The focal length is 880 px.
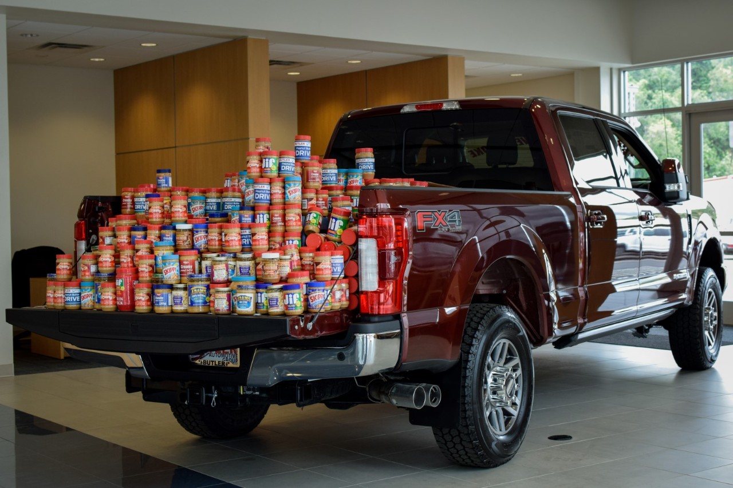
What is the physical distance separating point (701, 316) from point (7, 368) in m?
5.62

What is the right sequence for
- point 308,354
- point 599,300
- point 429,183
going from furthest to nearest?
point 599,300
point 429,183
point 308,354

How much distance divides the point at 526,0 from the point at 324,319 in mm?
8608

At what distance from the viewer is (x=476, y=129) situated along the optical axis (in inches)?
190

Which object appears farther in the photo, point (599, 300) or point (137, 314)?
point (599, 300)

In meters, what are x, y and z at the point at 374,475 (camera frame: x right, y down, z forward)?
(0.04, 1.05, 3.98)

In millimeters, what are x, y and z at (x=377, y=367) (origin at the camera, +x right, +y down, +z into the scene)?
(40, 472, 3348)

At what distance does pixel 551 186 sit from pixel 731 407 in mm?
1913

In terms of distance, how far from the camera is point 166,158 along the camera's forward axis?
11078 millimetres

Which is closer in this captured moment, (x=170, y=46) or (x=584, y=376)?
(x=584, y=376)

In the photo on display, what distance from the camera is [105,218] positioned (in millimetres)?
4363

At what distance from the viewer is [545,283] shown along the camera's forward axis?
4.37 metres

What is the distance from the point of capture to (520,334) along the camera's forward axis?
4207 mm

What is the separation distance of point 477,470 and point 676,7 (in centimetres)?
895

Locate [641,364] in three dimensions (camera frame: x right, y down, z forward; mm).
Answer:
(2230, 974, 7105)

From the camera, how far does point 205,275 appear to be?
355 centimetres

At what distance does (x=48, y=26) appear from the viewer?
30.0ft

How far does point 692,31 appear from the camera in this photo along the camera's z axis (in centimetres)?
1101

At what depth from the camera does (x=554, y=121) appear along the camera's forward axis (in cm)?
474

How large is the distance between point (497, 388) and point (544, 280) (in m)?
0.66

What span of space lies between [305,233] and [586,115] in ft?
7.51

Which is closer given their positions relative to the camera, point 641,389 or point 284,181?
point 284,181

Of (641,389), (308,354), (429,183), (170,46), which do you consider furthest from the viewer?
(170,46)
